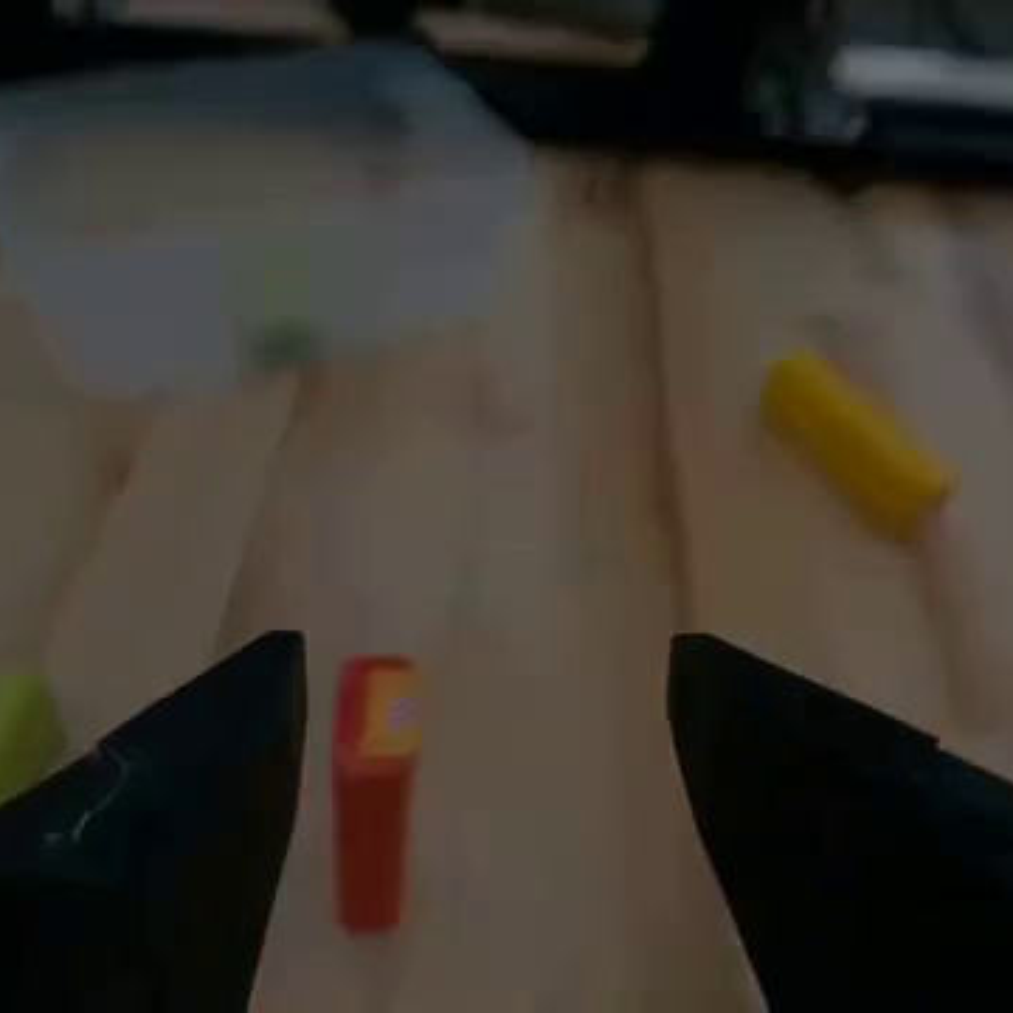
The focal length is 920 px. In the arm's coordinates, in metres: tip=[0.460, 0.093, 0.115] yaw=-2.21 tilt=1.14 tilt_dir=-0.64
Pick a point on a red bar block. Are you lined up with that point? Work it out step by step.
Red bar block: pixel (378, 690)
Where the gripper would land if it went straight down: (447, 997)
Offset right in the image ≈ -0.015 m
Offset up in the image ≈ 0.029 m
Image right, in the arm's axes = (cos(yaw), sin(yaw)) = (cos(-2.21), sin(-2.21)) = (-0.597, -0.803)
Image up, in the arm's axes = (-sin(yaw), cos(yaw)) = (0.803, -0.597)
Move = offset right × image right + offset up × image up = -0.015 × (-0.597, -0.803) + 0.029 × (0.803, -0.597) = (0.032, -0.005) m
Target = tip + move = (0.460, 0.093) + (0.032, -0.005) = (0.492, 0.088) m
Distance to move = √(0.032² + (-0.005)²) = 0.032 m
Lined up (within 0.02 m)? 0.032 ≥ 0.02, so no
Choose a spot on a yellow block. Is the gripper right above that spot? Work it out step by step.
Yellow block: pixel (845, 434)
Where the gripper would land if it went straight down: (447, 997)
Offset right in the image ≈ 0.138 m
Offset up in the image ≈ 0.171 m
Image right, in the arm's axes = (cos(yaw), sin(yaw)) = (cos(-2.21), sin(-2.21)) = (-0.597, -0.803)
Image up, in the arm's axes = (-sin(yaw), cos(yaw)) = (0.803, -0.597)
Move = offset right × image right + offset up × image up = 0.138 × (-0.597, -0.803) + 0.171 × (0.803, -0.597) = (0.055, -0.213) m
Target = tip + move = (0.460, 0.093) + (0.055, -0.213) = (0.515, -0.120) m
Distance to move = √(0.055² + (-0.213)²) = 0.220 m
Lined up (within 0.02 m)? 0.220 ≥ 0.02, so no
